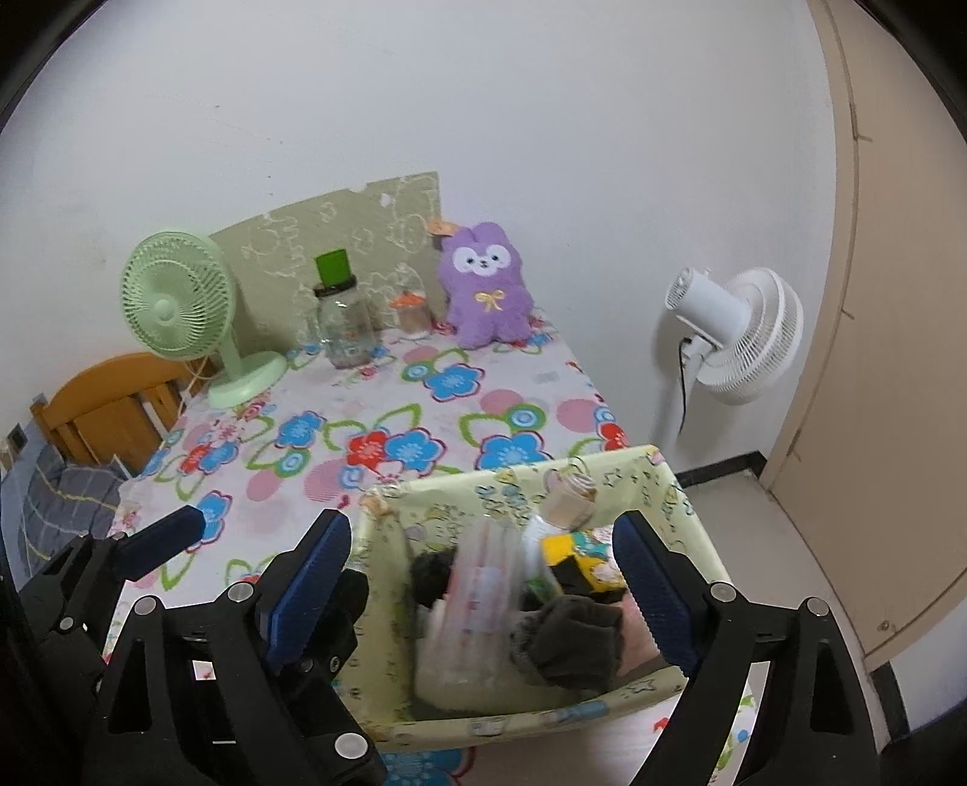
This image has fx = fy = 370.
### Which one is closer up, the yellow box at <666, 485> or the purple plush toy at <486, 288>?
The yellow box

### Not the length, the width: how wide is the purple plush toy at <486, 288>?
Around 12.6 cm

